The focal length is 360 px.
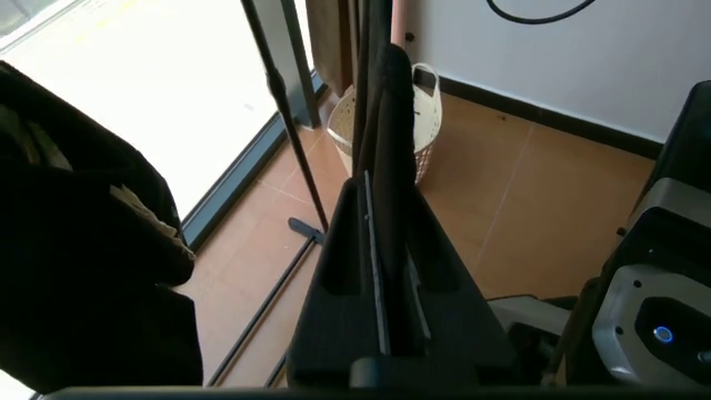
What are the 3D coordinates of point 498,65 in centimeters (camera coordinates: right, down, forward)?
(60.7, -56.1, 149.9)

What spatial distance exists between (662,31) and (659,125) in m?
0.387

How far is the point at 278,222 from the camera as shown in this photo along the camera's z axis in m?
1.502

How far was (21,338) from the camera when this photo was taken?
0.275 metres

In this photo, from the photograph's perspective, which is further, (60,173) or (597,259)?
(597,259)

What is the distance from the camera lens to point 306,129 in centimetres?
175.5

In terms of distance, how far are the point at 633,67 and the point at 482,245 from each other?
0.803m

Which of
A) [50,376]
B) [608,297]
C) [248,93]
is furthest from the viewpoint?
[248,93]

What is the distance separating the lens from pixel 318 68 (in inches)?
65.90

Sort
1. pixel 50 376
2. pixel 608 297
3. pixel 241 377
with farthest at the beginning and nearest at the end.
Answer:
pixel 241 377 → pixel 608 297 → pixel 50 376

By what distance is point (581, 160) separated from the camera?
1.492 meters

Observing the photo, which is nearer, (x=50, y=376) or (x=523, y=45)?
(x=50, y=376)

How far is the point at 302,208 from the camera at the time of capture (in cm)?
152.4

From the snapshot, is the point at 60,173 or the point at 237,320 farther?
the point at 237,320

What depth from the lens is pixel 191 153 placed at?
1.509 m

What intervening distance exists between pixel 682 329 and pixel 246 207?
1429mm

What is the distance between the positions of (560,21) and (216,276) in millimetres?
1560

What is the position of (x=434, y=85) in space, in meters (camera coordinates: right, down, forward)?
(0.306, -0.425, 1.339)

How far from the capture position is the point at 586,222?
53.36 inches

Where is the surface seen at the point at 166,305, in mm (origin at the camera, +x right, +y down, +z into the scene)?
(-273, 154, 529)

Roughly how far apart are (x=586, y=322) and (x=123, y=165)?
60.2 centimetres

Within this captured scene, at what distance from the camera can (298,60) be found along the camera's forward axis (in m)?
1.398

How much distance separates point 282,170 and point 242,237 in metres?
0.350
